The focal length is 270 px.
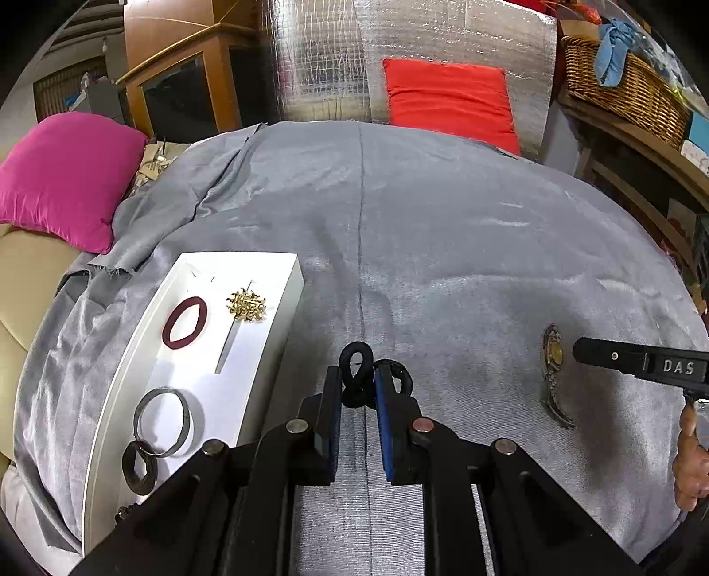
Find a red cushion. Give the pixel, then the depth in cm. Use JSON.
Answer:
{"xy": [448, 102], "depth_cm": 59.1}

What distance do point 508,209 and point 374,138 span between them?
0.995 ft

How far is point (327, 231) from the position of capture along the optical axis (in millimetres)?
330

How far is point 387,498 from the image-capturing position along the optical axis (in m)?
0.14

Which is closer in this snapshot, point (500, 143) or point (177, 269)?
point (177, 269)

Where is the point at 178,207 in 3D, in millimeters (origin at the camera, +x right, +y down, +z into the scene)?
(-326, -180, 406)

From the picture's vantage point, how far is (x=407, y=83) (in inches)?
23.95

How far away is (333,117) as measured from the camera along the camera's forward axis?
0.81m

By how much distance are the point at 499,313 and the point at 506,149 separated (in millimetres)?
662

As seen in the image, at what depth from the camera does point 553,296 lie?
237 millimetres

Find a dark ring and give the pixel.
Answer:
(138, 468)

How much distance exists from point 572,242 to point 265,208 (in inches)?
18.93

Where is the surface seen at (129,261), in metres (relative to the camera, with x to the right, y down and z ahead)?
(-0.360, -0.068, 0.321)

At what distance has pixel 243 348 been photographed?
0.22 meters

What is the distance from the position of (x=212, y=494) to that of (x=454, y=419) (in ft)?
0.56

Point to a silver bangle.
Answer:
[162,422]

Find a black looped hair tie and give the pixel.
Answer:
[358,370]

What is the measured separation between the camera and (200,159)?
0.43 metres

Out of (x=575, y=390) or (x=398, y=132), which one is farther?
(x=398, y=132)

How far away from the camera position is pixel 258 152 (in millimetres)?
462

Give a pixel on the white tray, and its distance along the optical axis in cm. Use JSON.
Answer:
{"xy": [284, 266], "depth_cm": 23.2}

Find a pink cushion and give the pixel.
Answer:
(67,177)

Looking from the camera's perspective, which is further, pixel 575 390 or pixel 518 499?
pixel 575 390
